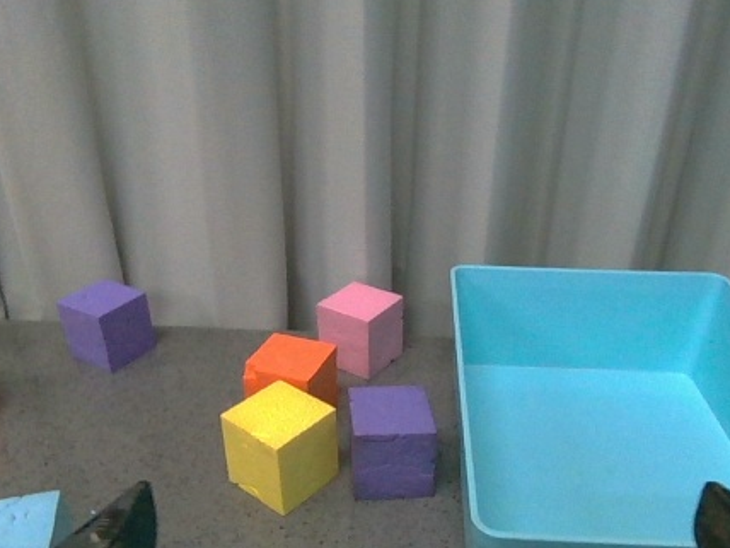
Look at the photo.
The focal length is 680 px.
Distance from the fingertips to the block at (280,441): 36.4 cm.
